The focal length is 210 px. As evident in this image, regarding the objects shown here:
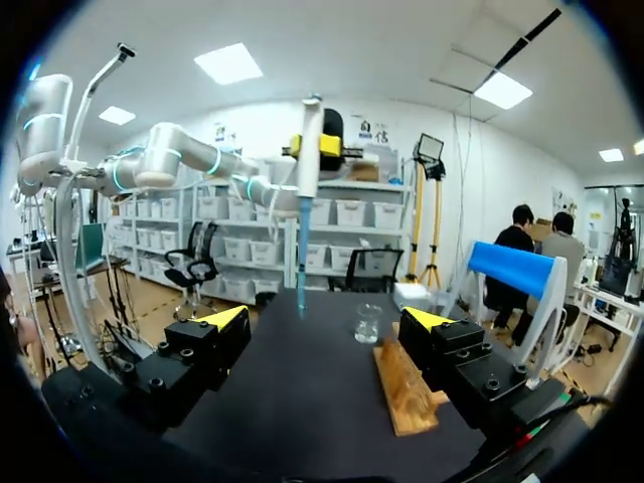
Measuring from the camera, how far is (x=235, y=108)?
8.054 feet

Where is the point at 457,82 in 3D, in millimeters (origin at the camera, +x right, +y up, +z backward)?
(1438, 1689, -1530)

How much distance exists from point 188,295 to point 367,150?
2813 millimetres

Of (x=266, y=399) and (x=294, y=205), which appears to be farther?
(x=294, y=205)

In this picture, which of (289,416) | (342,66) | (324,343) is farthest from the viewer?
(342,66)

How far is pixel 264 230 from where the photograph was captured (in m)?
2.45

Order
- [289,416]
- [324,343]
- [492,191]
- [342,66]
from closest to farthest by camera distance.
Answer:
[289,416], [324,343], [342,66], [492,191]

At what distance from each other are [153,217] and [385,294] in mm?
2956

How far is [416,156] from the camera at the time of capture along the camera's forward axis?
1.67 metres

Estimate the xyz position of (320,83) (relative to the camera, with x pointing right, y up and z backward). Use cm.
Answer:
(-6.9, 182.3, -206.1)

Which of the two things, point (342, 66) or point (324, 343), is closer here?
point (324, 343)

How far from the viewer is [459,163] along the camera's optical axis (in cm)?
227.5

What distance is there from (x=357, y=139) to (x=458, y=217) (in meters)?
1.61

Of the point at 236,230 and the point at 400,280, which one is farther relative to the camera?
the point at 236,230

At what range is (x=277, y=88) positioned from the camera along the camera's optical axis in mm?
2158

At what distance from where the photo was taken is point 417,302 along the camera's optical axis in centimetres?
63.0

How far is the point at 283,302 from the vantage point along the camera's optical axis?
27.49 inches

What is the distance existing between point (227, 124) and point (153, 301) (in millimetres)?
2548

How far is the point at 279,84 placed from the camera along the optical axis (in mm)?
2067

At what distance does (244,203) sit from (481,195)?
2.96m

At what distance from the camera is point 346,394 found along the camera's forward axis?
0.29 metres

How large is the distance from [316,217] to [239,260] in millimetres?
908

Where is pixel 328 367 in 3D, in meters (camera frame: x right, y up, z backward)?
(0.005, -0.271, -0.377)
